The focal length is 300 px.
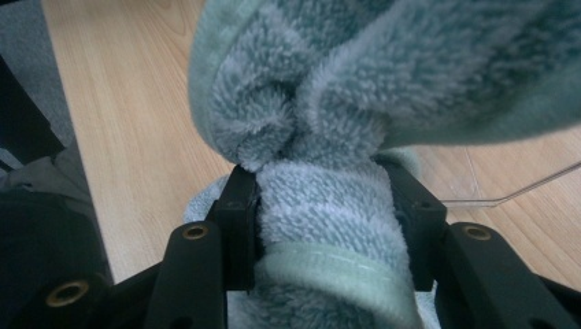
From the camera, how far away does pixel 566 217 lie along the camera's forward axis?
180 mm

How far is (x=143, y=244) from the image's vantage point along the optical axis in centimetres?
17.3

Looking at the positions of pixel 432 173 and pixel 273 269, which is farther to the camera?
pixel 432 173

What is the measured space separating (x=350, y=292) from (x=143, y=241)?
0.150 meters

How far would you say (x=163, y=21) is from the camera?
0.842ft

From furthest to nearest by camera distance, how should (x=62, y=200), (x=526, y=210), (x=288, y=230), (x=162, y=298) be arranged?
(x=62, y=200) → (x=526, y=210) → (x=288, y=230) → (x=162, y=298)

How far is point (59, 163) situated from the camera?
306mm

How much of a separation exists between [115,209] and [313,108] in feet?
0.531

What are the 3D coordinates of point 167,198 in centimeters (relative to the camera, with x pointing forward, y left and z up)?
(18.5, 7.6, -2.1)

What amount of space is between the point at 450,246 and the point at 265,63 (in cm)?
5.9

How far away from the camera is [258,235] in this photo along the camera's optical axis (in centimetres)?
7.9

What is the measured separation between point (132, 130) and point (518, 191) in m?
0.260

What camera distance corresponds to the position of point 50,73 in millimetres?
1026

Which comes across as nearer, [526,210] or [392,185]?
[392,185]

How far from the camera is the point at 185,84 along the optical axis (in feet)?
0.740

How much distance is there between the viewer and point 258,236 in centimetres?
7.9

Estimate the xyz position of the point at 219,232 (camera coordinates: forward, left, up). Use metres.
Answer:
(0.070, 0.016, -0.016)

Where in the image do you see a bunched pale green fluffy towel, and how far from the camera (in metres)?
[329,137], 0.077 metres
